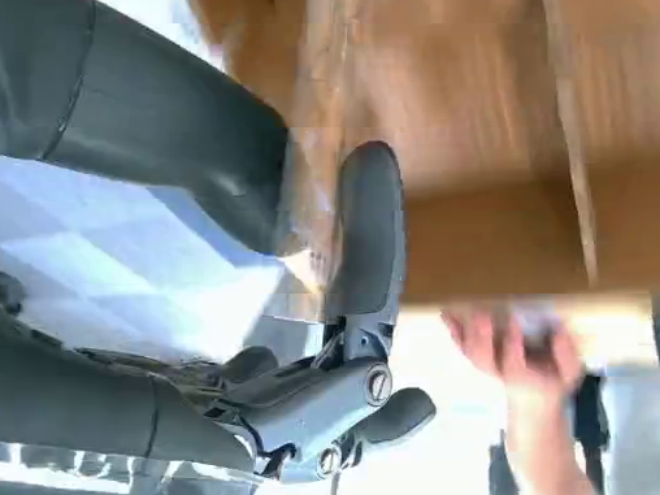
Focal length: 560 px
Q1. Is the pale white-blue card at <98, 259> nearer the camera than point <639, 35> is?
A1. No

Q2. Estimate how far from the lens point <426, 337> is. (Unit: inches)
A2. Roughly 23.5 inches from the viewpoint.

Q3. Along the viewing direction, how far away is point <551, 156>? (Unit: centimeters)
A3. It's about 22.4 centimeters away.

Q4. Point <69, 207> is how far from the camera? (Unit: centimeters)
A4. That's 198.8 centimeters.

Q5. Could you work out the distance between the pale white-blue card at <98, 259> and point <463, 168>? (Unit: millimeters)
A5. Close to 2307 millimeters.

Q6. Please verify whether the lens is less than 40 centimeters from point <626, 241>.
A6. Yes

